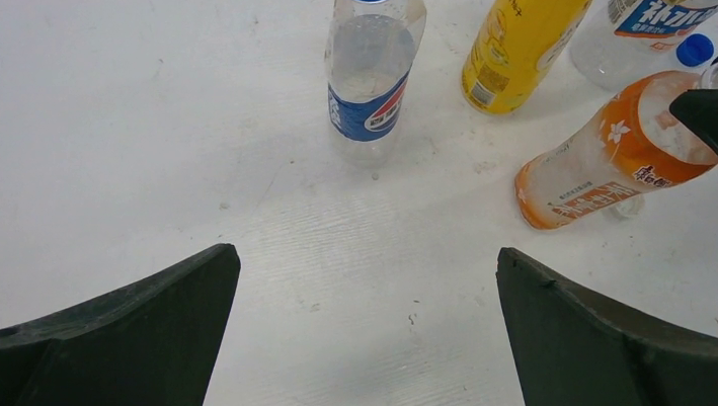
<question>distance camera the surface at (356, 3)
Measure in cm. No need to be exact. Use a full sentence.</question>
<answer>The surface at (356, 3) sits 20cm from the camera.</answer>
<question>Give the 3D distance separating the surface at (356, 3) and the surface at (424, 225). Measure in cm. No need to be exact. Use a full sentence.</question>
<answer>The surface at (356, 3) and the surface at (424, 225) are 23cm apart.</answer>
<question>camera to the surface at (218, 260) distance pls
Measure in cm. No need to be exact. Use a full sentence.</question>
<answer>The surface at (218, 260) lies at roughly 13cm from the camera.</answer>
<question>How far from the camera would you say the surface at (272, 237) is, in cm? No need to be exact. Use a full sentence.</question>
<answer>The depth of the surface at (272, 237) is 39cm.</answer>
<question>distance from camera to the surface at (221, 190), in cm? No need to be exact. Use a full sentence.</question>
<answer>The surface at (221, 190) is at a depth of 40cm.</answer>
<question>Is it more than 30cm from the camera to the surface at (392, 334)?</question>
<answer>Yes.</answer>
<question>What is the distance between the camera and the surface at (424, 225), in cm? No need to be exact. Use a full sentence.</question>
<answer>The depth of the surface at (424, 225) is 39cm.</answer>
